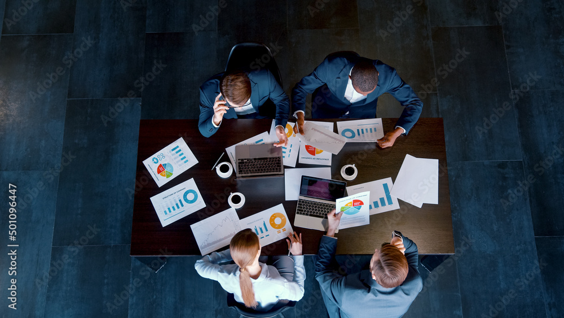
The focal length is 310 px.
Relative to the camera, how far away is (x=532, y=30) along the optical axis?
3.06m

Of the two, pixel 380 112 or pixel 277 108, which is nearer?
pixel 277 108

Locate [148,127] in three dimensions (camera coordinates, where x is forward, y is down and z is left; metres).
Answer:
(2.04, -0.20, 0.88)

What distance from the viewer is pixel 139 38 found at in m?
3.06

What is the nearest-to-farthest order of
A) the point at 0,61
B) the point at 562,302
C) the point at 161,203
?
the point at 161,203, the point at 562,302, the point at 0,61

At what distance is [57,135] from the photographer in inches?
113

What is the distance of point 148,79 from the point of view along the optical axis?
2.97m

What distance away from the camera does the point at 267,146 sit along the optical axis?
1983mm

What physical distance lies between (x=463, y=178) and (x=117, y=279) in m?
3.10

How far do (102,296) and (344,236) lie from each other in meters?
2.11

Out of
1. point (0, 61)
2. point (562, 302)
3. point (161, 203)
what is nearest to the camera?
point (161, 203)

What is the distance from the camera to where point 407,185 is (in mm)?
1917

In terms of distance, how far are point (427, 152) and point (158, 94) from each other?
7.76 feet

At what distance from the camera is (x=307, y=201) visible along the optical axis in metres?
1.89

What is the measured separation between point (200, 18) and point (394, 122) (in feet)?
7.20

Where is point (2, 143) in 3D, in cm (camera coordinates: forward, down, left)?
(286, -15, 257)

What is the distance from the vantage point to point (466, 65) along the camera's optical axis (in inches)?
118

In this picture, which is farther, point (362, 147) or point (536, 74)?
point (536, 74)

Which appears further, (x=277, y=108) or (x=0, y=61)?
(x=0, y=61)

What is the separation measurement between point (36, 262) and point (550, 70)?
498 centimetres

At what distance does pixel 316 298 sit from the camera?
8.38 feet

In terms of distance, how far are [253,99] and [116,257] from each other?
5.92ft

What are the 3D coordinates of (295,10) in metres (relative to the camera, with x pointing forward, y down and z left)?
(3.09, -1.47, -0.13)
